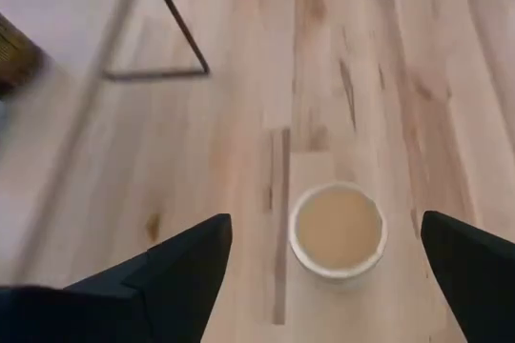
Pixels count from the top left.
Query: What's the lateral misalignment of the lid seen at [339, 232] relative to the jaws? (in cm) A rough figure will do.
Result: From here, 1 centimetre right.
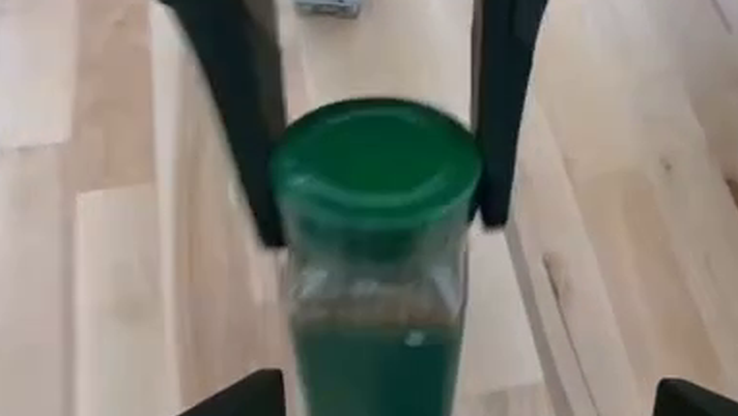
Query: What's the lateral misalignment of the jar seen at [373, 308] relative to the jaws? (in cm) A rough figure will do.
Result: From here, 2 centimetres left.
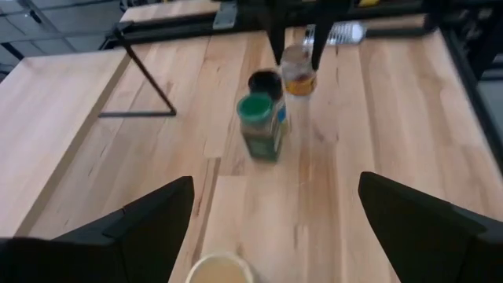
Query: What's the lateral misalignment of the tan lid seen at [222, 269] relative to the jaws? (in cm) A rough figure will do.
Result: From here, 4 centimetres left.
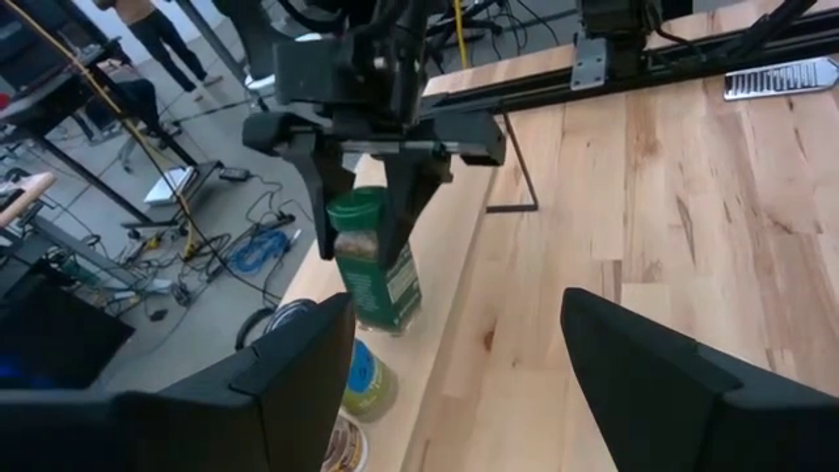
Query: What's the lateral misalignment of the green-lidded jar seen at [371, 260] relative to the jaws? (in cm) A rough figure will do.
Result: From here, 5 centimetres left.
